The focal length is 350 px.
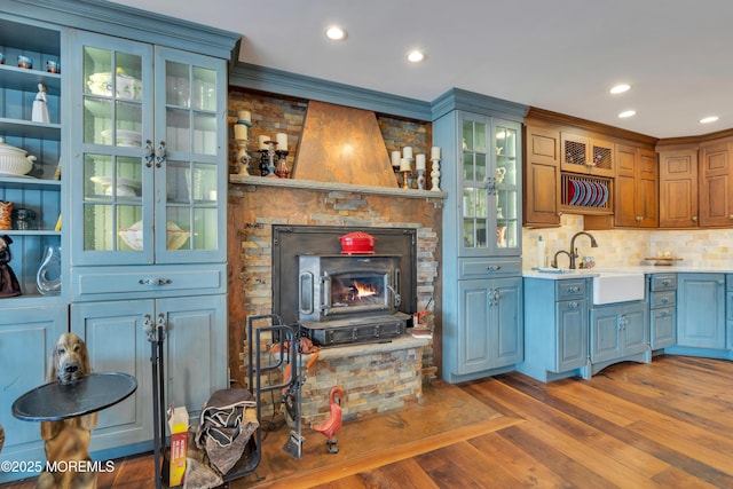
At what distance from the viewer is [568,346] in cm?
315

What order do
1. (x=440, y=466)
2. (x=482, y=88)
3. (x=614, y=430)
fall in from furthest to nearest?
(x=482, y=88) > (x=614, y=430) > (x=440, y=466)

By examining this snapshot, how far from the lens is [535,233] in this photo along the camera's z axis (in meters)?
3.88

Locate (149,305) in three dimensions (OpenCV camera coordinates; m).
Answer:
(-1.27, 0.36, 2.08)

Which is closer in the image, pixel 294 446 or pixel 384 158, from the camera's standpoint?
pixel 294 446

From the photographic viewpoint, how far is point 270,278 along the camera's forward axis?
2.65 metres

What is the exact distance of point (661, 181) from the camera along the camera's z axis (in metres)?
4.36

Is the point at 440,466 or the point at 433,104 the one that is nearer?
the point at 440,466

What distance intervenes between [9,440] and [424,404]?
2.50 metres

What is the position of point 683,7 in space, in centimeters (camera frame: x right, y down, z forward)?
(174, -130, 194)

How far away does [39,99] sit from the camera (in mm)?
1994

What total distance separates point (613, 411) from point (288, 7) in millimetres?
3473

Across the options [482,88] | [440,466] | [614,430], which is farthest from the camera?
[482,88]

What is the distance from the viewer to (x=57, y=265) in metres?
2.11

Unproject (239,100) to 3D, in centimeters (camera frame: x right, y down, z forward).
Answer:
(-97, -110, 270)

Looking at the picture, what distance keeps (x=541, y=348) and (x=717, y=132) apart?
3398 millimetres

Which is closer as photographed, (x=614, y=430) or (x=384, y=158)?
(x=614, y=430)

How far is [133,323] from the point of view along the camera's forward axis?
2047 millimetres

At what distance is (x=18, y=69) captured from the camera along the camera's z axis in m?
1.88

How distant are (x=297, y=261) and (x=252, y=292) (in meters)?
0.40

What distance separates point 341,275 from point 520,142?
217 centimetres

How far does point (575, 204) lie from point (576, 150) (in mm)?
566

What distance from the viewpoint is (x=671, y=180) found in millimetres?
4328
